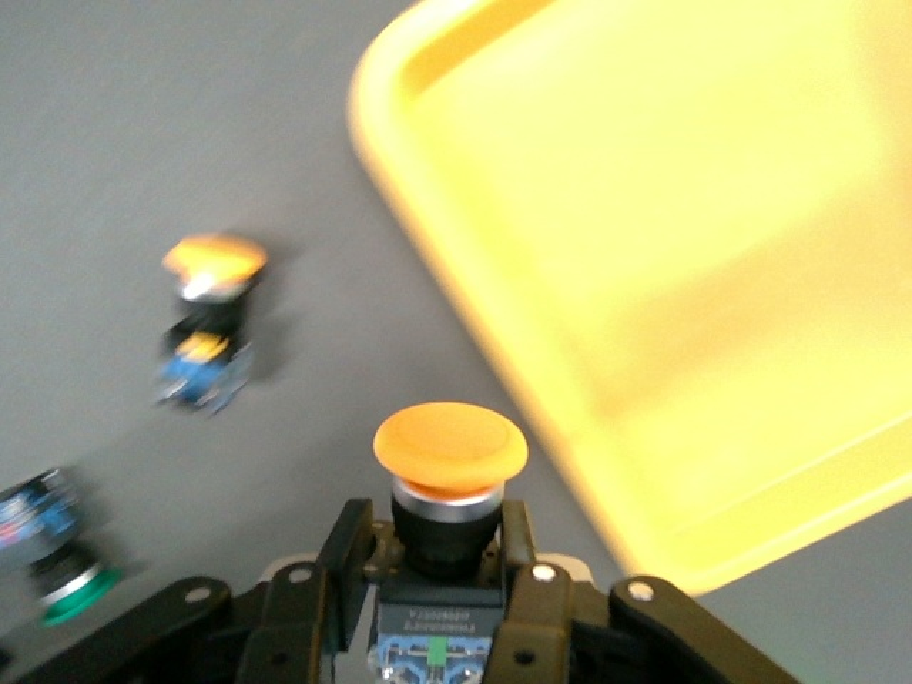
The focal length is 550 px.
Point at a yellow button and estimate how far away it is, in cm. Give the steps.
Pixel: (451, 449)
Endpoints: (375, 449), (526, 449)
Size in the image = 526 - 375 = 151 px
Physical size: about 3.8 cm
Distance from the camera = focal length * physical size / size in the image = 550 * 3.8 / 151 = 13.8 cm
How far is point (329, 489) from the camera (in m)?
0.32
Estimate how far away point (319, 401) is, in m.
0.30
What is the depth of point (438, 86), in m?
0.25
